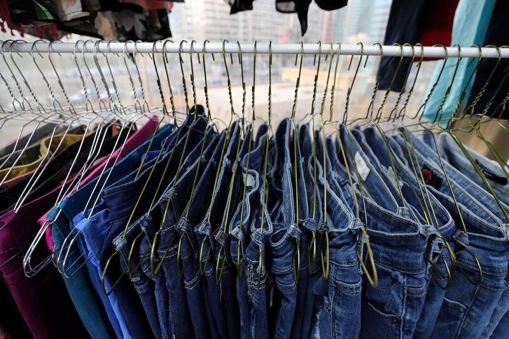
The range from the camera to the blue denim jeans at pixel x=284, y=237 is 0.342 m.
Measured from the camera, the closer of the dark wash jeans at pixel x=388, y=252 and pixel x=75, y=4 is the dark wash jeans at pixel x=388, y=252.
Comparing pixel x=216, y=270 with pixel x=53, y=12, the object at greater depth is pixel x=53, y=12.
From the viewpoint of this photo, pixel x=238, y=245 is 0.349 m away.
